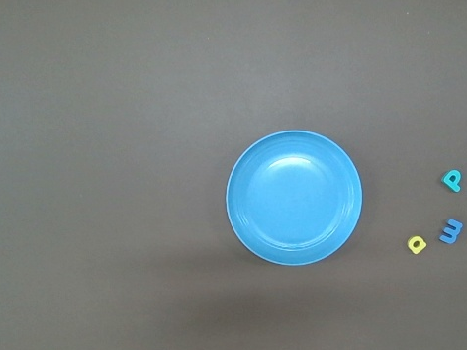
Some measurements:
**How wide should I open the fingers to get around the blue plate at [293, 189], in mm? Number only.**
195

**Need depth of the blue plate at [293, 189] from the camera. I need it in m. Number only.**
0.571

